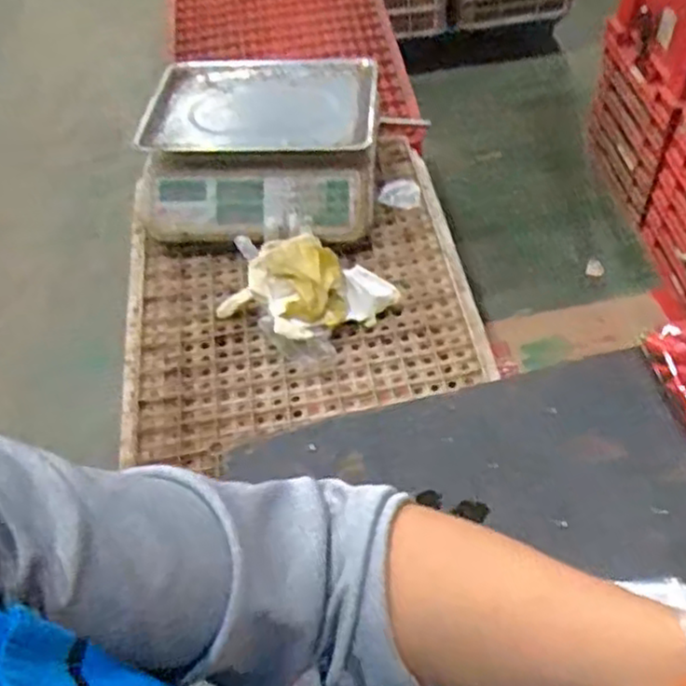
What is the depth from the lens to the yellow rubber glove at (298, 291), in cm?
95.2
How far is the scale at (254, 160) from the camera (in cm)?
109.9
